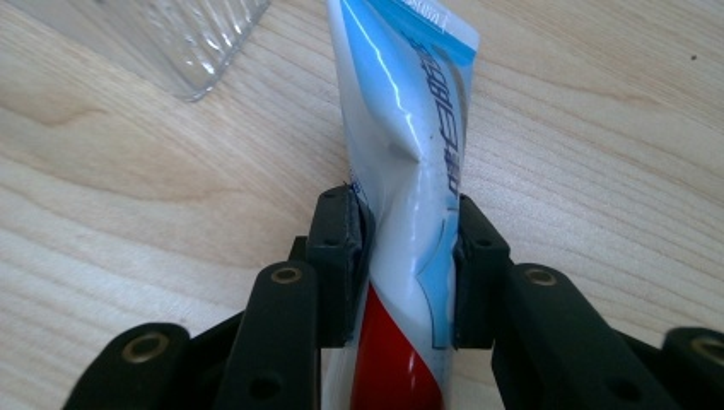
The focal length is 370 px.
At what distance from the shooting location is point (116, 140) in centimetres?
12.1

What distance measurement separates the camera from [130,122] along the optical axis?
12.2cm

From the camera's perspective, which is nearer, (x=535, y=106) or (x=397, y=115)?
(x=397, y=115)

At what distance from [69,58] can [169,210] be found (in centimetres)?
6.4

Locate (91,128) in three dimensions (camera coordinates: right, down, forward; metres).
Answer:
(-0.089, -0.025, 0.121)

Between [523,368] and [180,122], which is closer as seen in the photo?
[523,368]

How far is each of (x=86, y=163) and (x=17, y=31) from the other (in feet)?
0.173

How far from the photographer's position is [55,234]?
0.381 ft

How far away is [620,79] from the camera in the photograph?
5.08 inches

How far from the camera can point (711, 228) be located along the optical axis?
12.2cm

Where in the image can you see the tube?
(402, 171)

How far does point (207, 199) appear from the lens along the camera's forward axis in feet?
0.390

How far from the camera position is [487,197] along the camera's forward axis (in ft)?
0.399

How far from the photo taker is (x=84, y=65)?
0.124 metres

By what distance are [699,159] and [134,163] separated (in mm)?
189

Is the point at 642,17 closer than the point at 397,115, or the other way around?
the point at 397,115

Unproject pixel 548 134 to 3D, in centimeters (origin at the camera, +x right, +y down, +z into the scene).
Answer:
(6.4, -2.4, 12.5)

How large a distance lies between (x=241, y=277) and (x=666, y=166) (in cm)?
14.6
